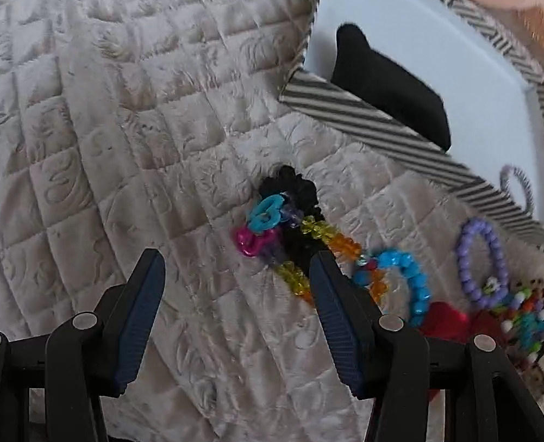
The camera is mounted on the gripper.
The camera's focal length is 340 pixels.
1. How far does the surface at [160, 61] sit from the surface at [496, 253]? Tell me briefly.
I get 29.5 centimetres.
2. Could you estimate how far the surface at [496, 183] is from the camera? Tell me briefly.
It's about 26.2 centimetres away.
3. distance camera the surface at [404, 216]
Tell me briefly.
The surface at [404, 216] sits about 21.3 centimetres away.
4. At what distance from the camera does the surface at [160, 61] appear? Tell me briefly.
Its depth is about 17.7 centimetres.
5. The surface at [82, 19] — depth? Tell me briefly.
I'd estimate 16.2 centimetres.
